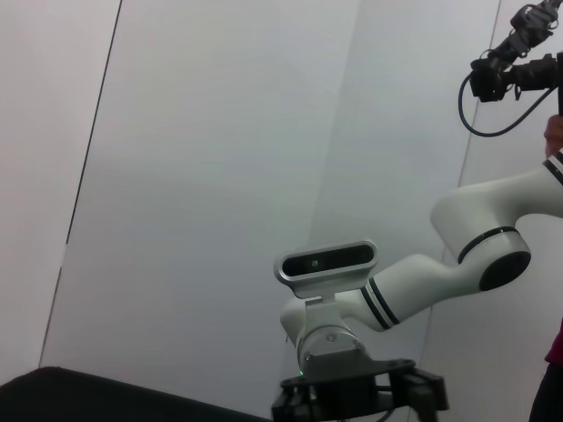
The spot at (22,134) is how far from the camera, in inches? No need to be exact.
approximately 27 inches

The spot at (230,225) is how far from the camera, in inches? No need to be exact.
approximately 34 inches

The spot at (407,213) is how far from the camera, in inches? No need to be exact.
approximately 38 inches

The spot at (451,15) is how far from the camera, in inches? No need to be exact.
approximately 40 inches

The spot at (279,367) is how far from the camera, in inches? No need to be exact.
approximately 34 inches

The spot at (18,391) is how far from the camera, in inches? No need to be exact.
approximately 29 inches

